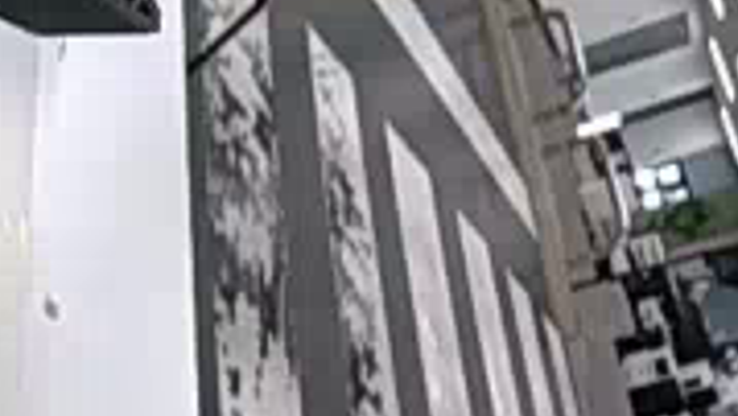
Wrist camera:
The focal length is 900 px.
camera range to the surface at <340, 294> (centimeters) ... 298
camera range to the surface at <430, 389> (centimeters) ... 352
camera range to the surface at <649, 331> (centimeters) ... 933
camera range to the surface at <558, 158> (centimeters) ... 809
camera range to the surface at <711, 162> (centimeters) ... 890
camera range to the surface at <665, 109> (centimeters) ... 886
